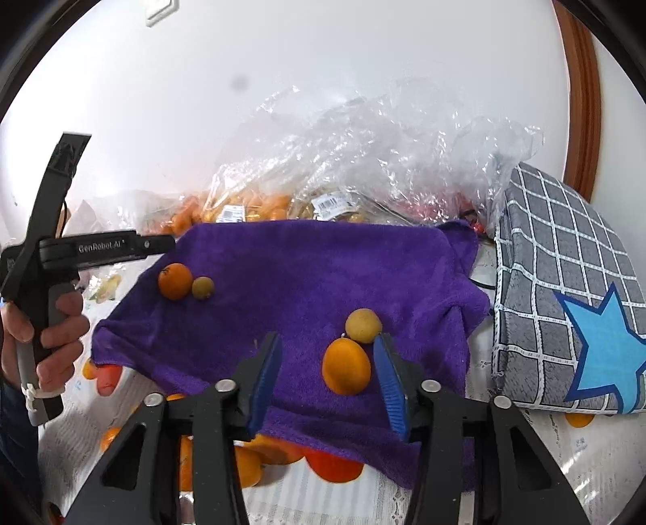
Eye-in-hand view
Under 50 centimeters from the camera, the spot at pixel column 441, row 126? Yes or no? Yes.
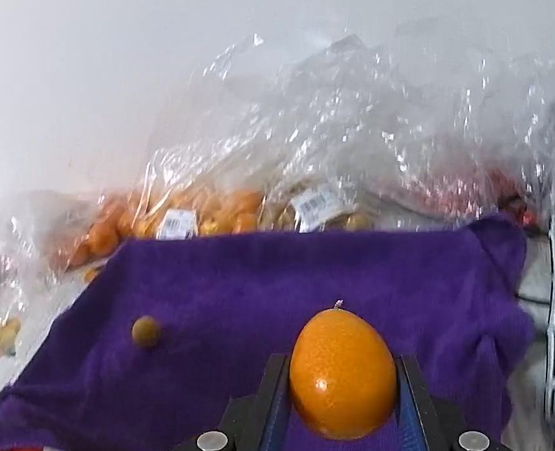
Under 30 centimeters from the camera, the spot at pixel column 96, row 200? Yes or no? No.
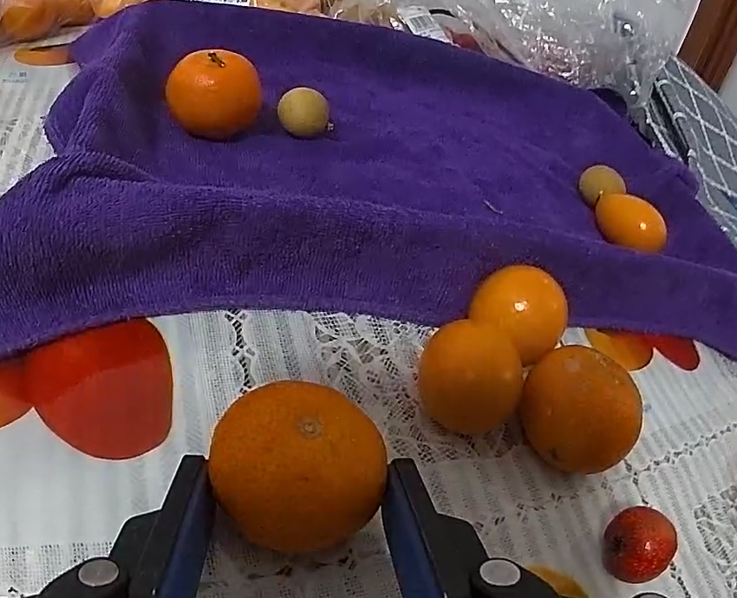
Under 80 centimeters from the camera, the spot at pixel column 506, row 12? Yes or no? Yes.
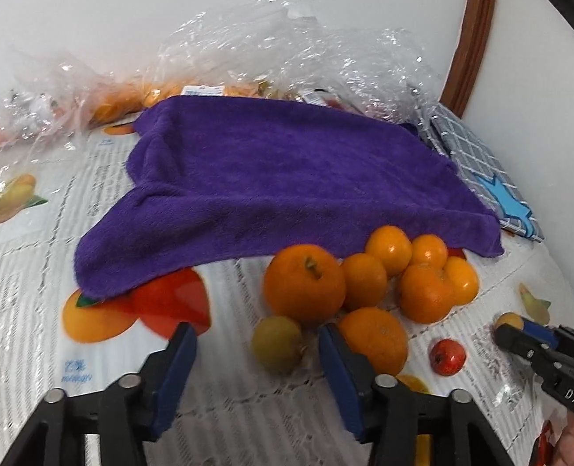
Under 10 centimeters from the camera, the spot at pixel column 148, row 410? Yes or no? Yes.
